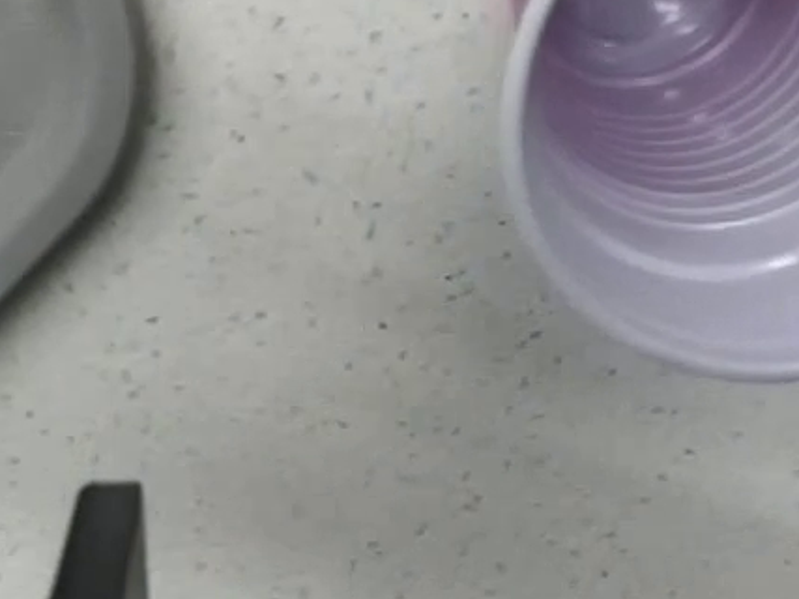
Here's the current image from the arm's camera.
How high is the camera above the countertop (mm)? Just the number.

318

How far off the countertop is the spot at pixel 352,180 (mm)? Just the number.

0

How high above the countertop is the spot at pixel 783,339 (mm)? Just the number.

104

